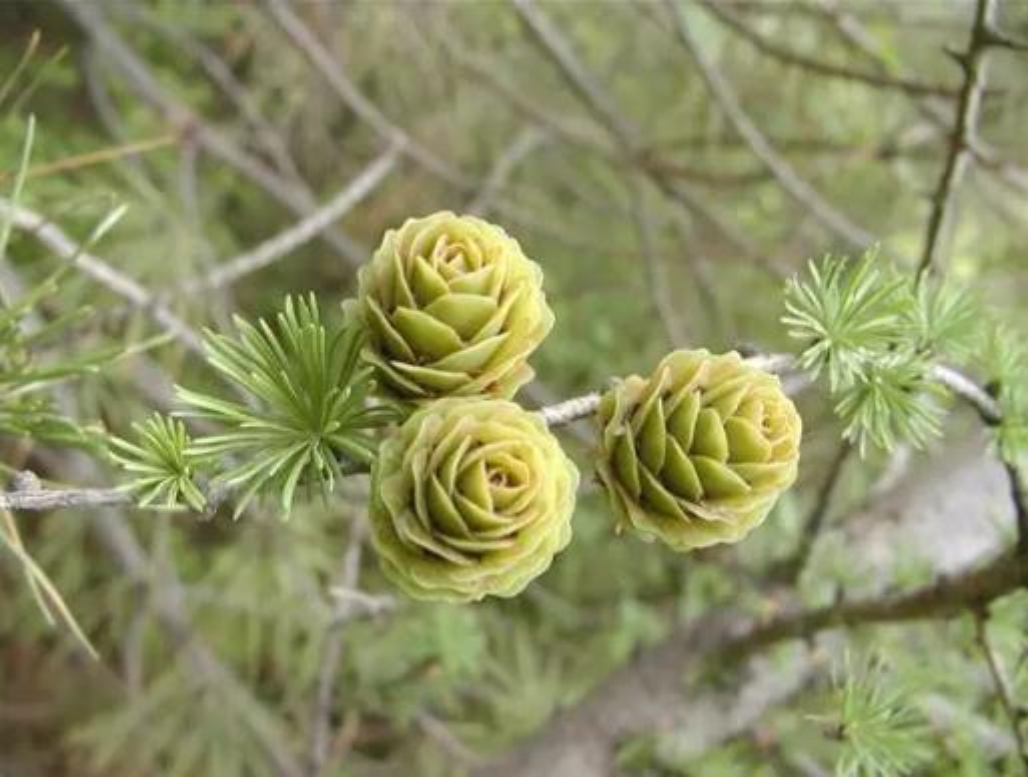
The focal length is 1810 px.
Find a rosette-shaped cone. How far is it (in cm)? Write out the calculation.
Location: (469, 501)
Edges: (385, 573), (548, 431)
Apparent size = √((548 − 385)² + (573 − 431)²) = 216 px
Actual size ≈ 2.5 cm
Depth = focal length × actual size ÷ apparent size = 1810 × 2.5 ÷ 216 = 20.9 cm
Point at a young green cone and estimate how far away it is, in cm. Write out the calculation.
Location: (698, 449)
Edges: (608, 493), (792, 403)
Apparent size = √((792 − 608)² + (493 − 403)²) = 205 px
Actual size ≈ 2.4 cm
Depth = focal length × actual size ÷ apparent size = 1810 × 2.4 ÷ 205 = 21.2 cm
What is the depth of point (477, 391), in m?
0.219
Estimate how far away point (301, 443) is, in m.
0.217
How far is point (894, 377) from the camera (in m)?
0.240
